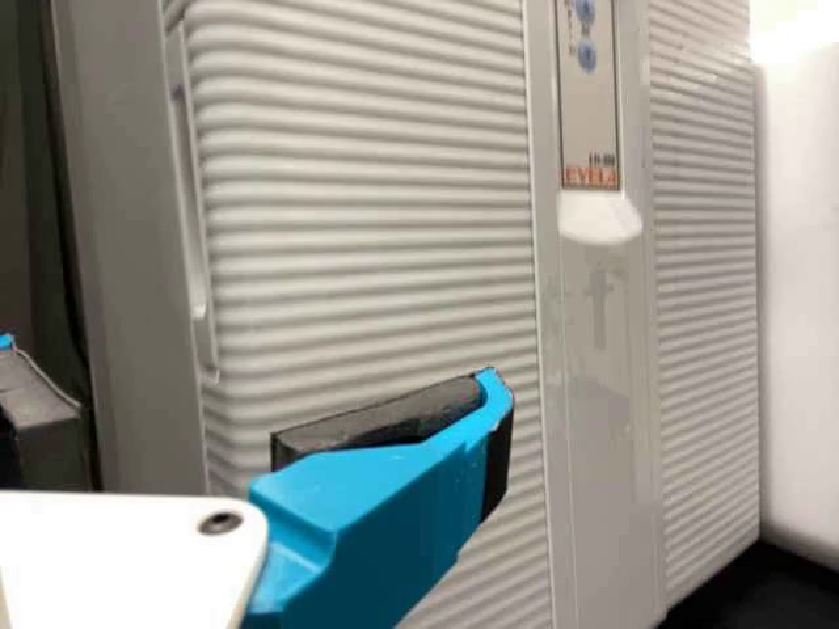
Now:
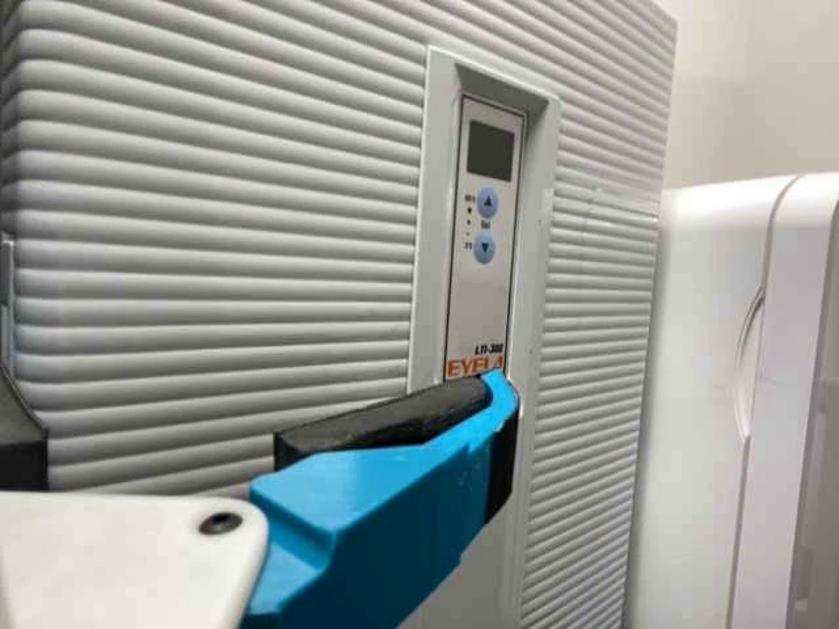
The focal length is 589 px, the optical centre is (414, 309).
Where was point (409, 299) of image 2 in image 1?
[523, 93]
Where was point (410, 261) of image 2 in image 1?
[521, 55]
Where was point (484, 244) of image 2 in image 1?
[586, 51]
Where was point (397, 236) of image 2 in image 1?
[507, 28]
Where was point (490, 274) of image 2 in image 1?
[596, 82]
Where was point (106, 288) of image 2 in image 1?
[271, 42]
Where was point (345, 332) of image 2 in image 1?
[468, 116]
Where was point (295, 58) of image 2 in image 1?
out of view
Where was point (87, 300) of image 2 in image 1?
[257, 51]
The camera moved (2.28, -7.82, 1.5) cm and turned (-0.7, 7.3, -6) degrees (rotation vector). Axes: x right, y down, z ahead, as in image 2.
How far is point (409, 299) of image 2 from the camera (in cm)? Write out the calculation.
Match in image 1: (523, 93)
Lens distortion: small
With the camera's turn undone = (523, 93) rotated by (0.7, -7.3, 6) degrees = (469, 97)
Disparity in y = 97 − 299 = -202 px
Pixels from centre = 97 − 309 = -212 px
Depth = (focal length × move down − pixels from centre × move ahead) / disparity = (589 × (-7.82) − (-212) × 1.5) / (-202) = (-4605.98 − (-318)) / (-202) = -4287.98 / (-202) = 21.2 cm
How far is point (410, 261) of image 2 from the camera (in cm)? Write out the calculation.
Match in image 1: (521, 55)
Lens distortion: small
With the camera's turn undone = (521, 55) rotated by (0.7, -7.3, 6) degrees = (471, 60)
Disparity in y = 60 − 261 = -201 px
Pixels from centre = 60 − 309 = -249 px
Depth = (focal length × move down − pixels from centre × move ahead) / disparity = (589 × (-7.82) − (-249) × 1.5) / (-201) = (-4605.98 − (-373.5)) / (-201) = -4232.48 / (-201) = 21.1 cm
